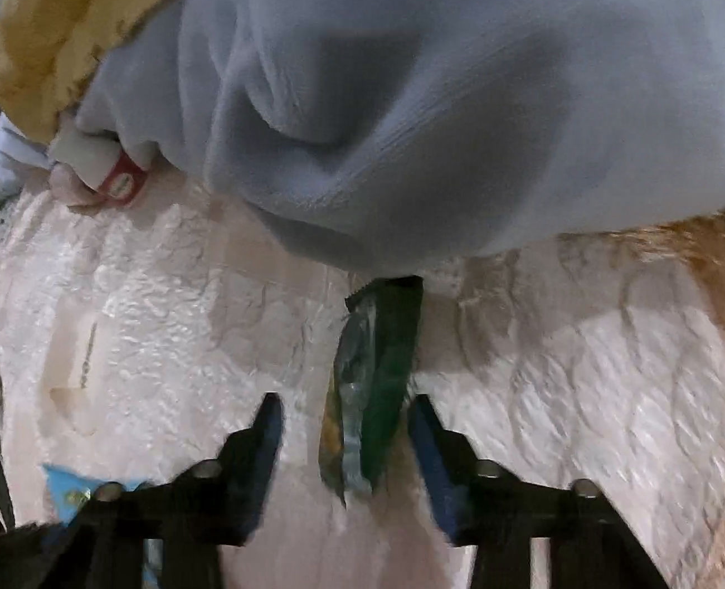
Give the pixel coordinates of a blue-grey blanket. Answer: (x=419, y=87)
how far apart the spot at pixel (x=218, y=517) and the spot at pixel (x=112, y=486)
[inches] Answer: about 1.3in
